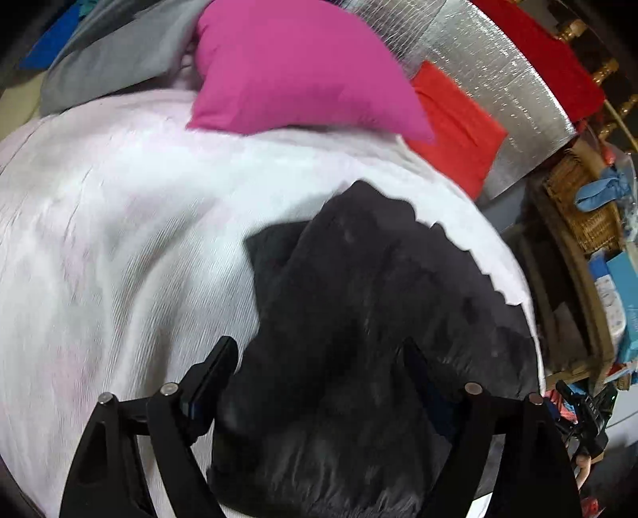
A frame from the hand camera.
> Please report the distance between the lens and the spot at 303,183. Reply in plain English.
The spot at 303,183 sits about 0.281 meters away.
> Where in the image can you see the pink pillow?
295,67
> At which pixel can you see a red pillow, and how far away, in meters?
450,127, 0.614 meters
> Locate a white bedspread with one point.
119,238
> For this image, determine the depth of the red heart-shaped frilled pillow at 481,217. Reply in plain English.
I don't see any red heart-shaped frilled pillow in this image.
